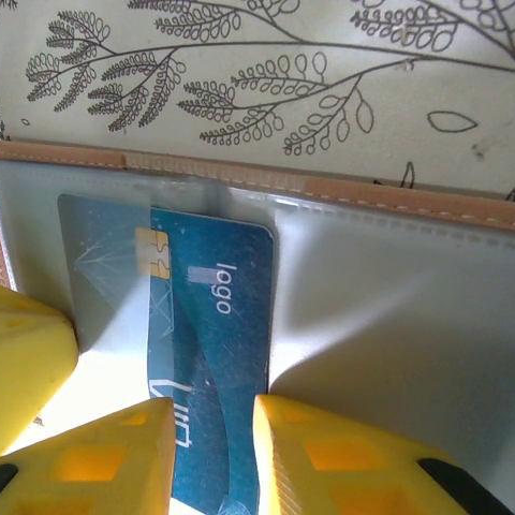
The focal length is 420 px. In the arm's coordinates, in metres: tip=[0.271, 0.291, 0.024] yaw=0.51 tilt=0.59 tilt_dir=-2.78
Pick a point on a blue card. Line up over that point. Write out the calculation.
Blue card: at (219, 311)
Going straight down, the gripper lands at: (234, 397)
Gap right in the picture ≈ -0.003 m
Gap up in the picture ≈ 0.023 m
Picture right, in the arm's axes = (cos(yaw), sin(yaw)) = (cos(0.51), sin(0.51)) = (0.873, 0.488)
Picture up, in the arm's axes = (-sin(yaw), cos(yaw)) = (-0.488, 0.873)
Move = gap right × picture right + gap up × picture up = -0.003 × (0.873, 0.488) + 0.023 × (-0.488, 0.873) = (-0.014, 0.019) m
New position = tip + move = (0.271, 0.291) + (-0.014, 0.019) = (0.257, 0.310) m
Length of the move = √((-0.014)² + 0.019²) = 0.024 m
Lined up before moving (within 0.02 m)? 0.024 ≥ 0.02, so no
